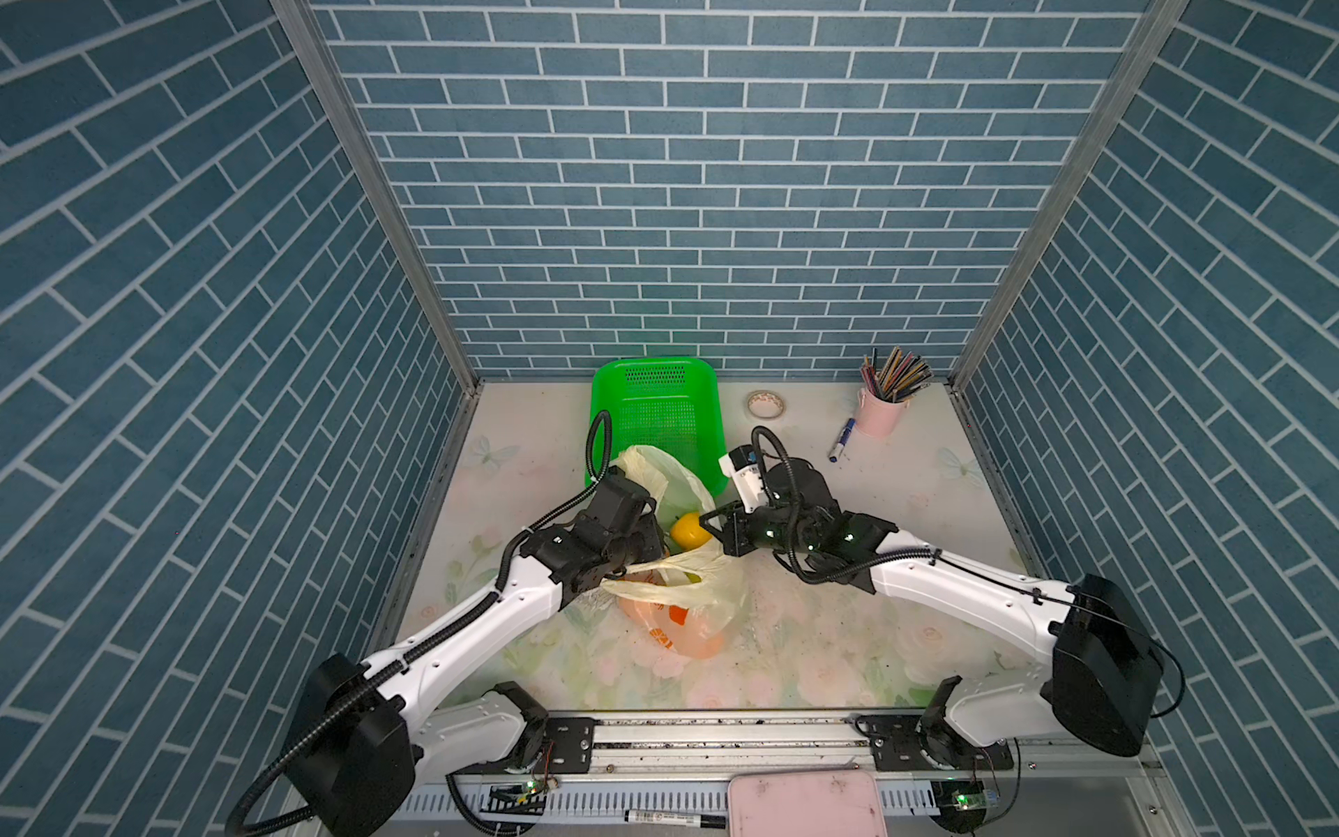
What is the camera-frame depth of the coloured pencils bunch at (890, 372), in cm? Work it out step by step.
Opposite edges: (870, 393), (911, 352)
Real size ≈ 12.0 cm
Size in the image = √((911 − 870)² + (393 − 352)²) = 58 px
Focal length ≈ 510 px
Depth = focal length × real size / size in the image = 510 × 12.0 / 58 = 105.5 cm
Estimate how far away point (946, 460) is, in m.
1.10
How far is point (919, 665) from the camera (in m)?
0.83
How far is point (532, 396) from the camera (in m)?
1.22
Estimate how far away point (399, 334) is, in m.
0.99
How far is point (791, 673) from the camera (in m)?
0.82
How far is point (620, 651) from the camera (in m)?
0.84
